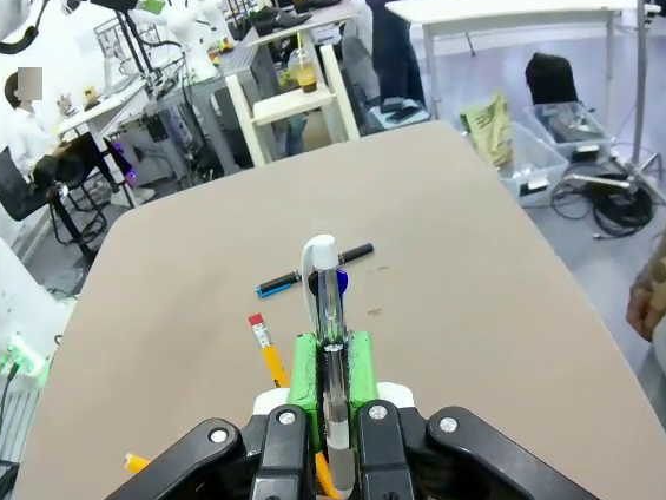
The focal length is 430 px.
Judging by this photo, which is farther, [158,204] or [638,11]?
[638,11]

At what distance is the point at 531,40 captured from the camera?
3800 mm

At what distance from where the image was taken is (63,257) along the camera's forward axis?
2519mm

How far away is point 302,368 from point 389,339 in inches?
9.82

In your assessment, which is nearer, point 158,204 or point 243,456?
point 243,456

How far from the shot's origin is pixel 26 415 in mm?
554

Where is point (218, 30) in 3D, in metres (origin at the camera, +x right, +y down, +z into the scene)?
(-0.712, -1.386, 2.379)

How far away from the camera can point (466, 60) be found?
3600mm

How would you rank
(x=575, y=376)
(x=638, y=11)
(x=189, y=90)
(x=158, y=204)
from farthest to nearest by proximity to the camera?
(x=189, y=90) > (x=638, y=11) > (x=158, y=204) > (x=575, y=376)

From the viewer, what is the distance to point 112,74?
2383 mm

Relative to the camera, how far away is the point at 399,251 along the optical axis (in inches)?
17.53

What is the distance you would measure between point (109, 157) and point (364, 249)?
2.208 meters

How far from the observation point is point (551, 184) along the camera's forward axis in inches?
70.66

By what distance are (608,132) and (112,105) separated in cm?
261.3

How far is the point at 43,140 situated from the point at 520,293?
8.883 ft

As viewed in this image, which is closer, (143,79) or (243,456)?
(243,456)

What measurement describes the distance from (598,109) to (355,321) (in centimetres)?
293.0

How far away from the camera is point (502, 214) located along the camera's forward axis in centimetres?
44.9

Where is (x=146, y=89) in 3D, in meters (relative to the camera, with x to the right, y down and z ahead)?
(-1.024, -0.897, 2.097)

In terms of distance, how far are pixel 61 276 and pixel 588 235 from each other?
2.242 m

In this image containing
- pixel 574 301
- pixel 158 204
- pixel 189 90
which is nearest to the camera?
pixel 574 301

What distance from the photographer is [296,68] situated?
1.561m

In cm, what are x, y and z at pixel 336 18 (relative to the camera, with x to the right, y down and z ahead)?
(1.9, -109.6, 182.2)
